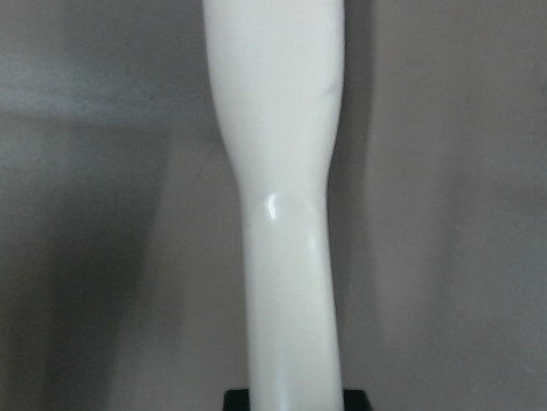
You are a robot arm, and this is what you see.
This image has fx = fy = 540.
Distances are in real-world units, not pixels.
distance from the spot at (44,14) to the spot at (8,267) is roughly 9.5 cm
distance from the spot at (533,217) to the spot at (205,260) is roughly 13.0 cm
distance from the spot at (107,82) to the spot at (165,284) is roughly 7.9 cm
The distance between the lens and the spot at (205,260) is 20.8 cm.
The camera sees the spot at (8,267) at a depth of 20.3 cm.
The image puts the spot at (165,284) at a depth of 20.7 cm.
